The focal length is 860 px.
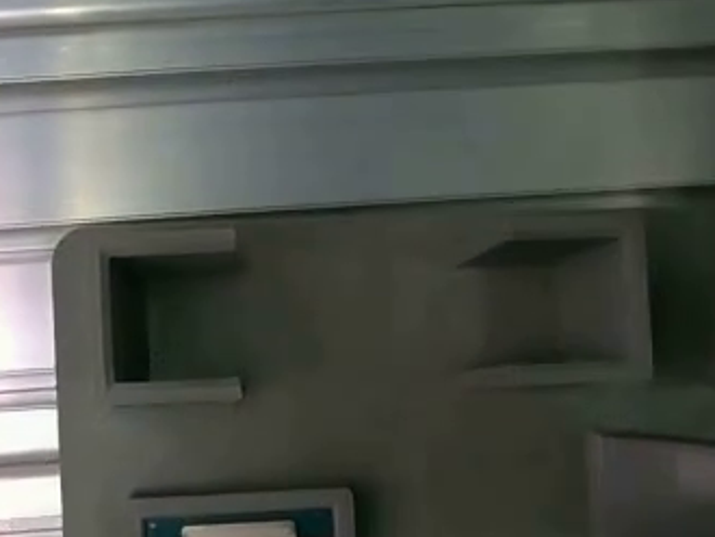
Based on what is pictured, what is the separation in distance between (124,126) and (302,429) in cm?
9.5

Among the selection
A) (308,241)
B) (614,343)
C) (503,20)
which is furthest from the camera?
(503,20)

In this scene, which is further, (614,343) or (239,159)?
(239,159)

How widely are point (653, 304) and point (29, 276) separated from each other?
6.68 inches

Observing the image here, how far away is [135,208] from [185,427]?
6.1 centimetres

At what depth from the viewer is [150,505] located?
205mm

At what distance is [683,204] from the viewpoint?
259 millimetres

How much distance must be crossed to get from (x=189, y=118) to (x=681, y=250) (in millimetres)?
139

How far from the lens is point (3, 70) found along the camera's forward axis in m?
0.232

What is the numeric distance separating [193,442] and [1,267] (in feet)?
0.231

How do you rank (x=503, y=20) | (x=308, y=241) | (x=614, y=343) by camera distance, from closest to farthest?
1. (x=614, y=343)
2. (x=308, y=241)
3. (x=503, y=20)

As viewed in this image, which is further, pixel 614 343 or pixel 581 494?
pixel 581 494

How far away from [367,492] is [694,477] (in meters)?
0.080

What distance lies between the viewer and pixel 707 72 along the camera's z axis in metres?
0.265

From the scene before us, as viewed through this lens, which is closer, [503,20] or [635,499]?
[635,499]

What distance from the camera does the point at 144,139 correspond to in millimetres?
235

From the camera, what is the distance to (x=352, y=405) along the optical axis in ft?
0.749

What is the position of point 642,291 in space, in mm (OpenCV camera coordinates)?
(64, 6, 204)

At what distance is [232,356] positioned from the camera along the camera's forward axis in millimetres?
225

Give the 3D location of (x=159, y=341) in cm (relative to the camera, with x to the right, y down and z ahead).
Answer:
(-5.2, 1.9, 22.3)

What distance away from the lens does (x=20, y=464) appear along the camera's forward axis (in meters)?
0.218

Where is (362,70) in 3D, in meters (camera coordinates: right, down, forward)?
(0.001, -0.054, 0.249)

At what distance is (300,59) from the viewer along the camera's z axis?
246 millimetres
